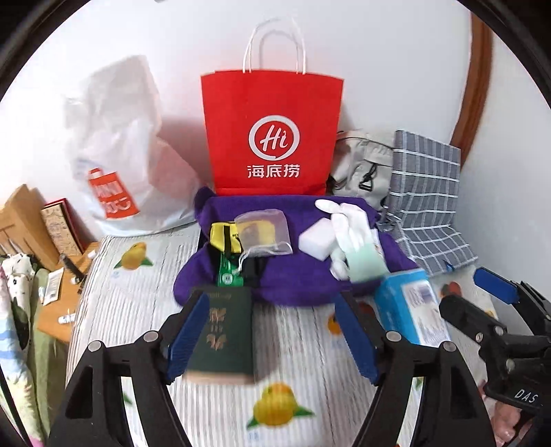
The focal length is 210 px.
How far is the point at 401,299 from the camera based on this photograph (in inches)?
9.77

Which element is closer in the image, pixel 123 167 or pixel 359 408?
pixel 359 408

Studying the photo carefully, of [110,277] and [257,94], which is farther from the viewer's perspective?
[110,277]

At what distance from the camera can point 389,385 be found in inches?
1.89

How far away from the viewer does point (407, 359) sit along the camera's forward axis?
0.187ft

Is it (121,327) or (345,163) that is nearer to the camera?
(121,327)

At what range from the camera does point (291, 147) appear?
1.128ft

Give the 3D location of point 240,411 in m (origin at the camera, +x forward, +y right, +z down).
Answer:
(0.197, -0.039, 0.216)

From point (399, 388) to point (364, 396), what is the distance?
0.812 ft

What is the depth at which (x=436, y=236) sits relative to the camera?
1.311 ft

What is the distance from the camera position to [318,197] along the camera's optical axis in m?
0.421

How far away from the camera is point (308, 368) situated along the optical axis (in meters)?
0.241

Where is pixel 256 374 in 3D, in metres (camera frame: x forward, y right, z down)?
(0.234, -0.021, 0.176)

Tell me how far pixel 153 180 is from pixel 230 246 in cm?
16.0

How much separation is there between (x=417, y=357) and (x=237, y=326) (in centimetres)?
19.3

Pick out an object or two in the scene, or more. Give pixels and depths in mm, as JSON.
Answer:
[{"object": "dark green box", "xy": [224, 330], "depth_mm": 214}, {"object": "bed", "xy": [113, 309], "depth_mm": 268}]

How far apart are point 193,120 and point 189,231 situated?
244 mm

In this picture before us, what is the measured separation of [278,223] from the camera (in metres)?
0.368
